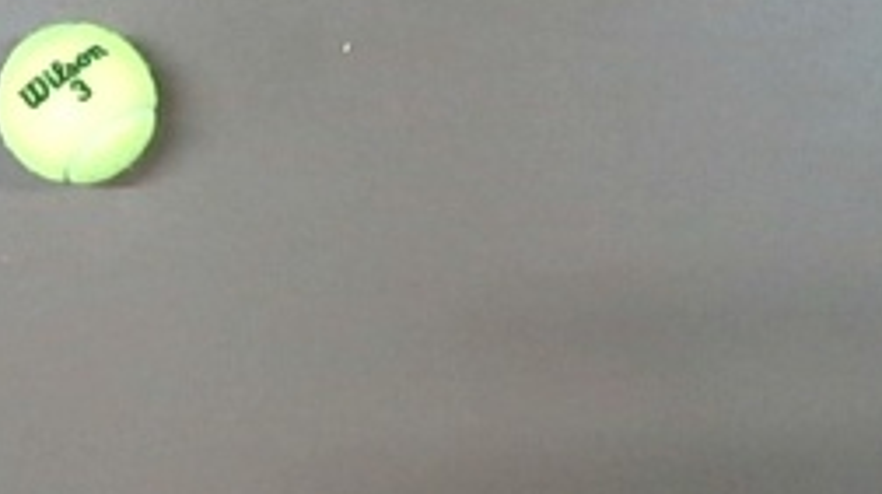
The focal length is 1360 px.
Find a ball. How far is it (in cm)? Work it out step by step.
Position in the image: (75, 92)
Endpoints: (75, 26), (75, 183)
Apparent span = 183 − 26 = 157 px
True span ≈ 6.6 cm
Distance = focal length × true span / apparent span = 1360 × 6.6 / 157 = 57.2 cm
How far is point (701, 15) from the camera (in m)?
0.619
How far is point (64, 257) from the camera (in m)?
0.624
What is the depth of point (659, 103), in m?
0.622
